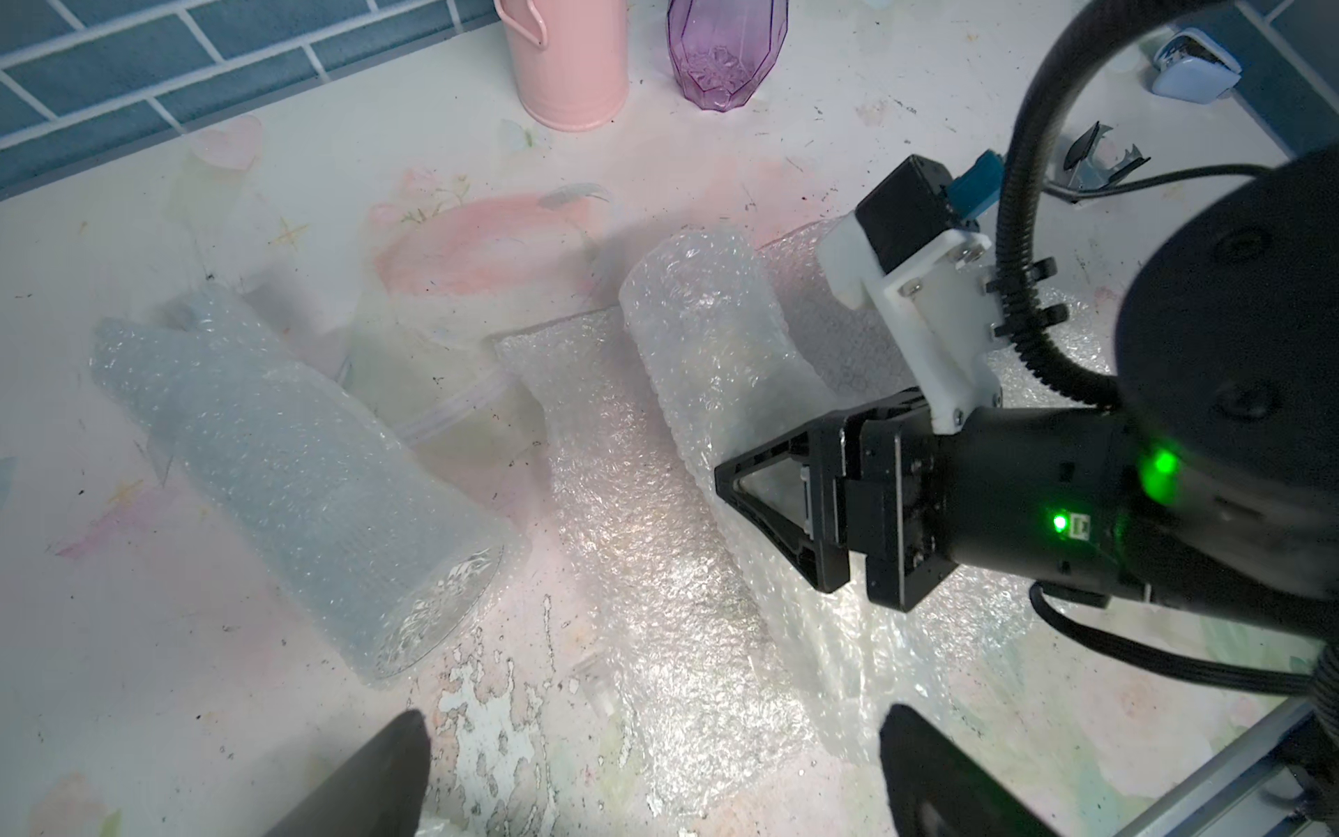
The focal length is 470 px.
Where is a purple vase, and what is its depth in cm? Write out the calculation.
Position in the image: (704, 33)
Opposite edges: (671, 55), (777, 55)
Apparent size = 777 - 671 = 106 px
Actual size ≈ 7.9 cm
Distance = focal length × actual size / apparent size = 470 × 7.9 / 106 = 35.0 cm
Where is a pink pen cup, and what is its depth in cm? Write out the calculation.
Position in the image: (565, 36)
Opposite edges: (512, 65), (627, 65)
Apparent size = 627 - 512 = 115 px
Actual size ≈ 8.4 cm
Distance = focal length × actual size / apparent size = 470 × 8.4 / 115 = 34.3 cm
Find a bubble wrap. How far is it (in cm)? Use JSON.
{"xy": [713, 707], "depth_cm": 28.7}
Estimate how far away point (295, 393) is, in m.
0.25
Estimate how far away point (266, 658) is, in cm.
28.4
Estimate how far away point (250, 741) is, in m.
0.27
